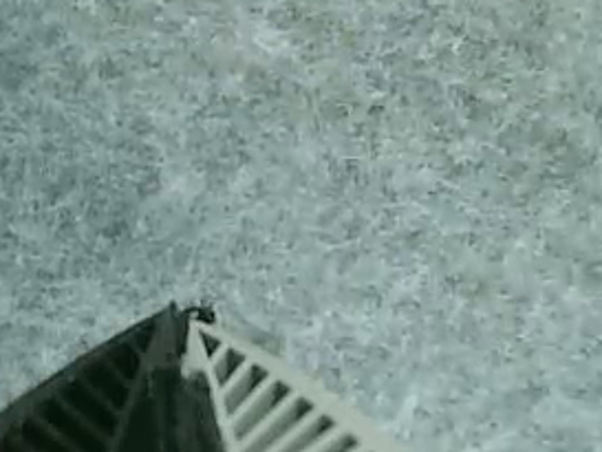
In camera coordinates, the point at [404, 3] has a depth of 18.7 cm.
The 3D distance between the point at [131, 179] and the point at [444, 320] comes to 6.1 cm.
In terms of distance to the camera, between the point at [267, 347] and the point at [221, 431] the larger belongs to the point at [267, 347].
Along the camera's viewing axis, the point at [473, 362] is 17.7 cm out.
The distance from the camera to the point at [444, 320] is 17.8 cm.
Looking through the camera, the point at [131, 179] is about 17.9 cm away.
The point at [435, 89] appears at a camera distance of 18.4 cm.
